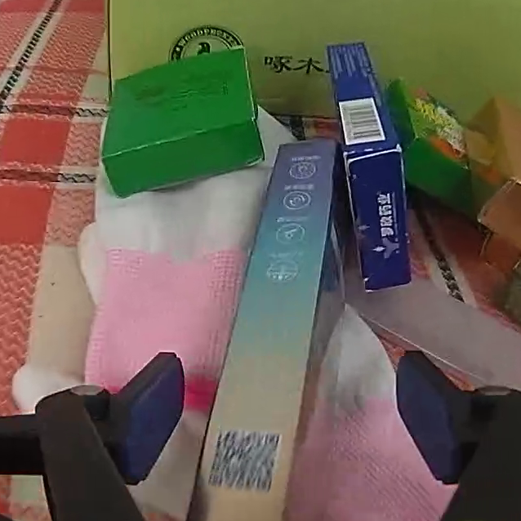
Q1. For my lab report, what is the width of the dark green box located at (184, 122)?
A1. 0.060 m

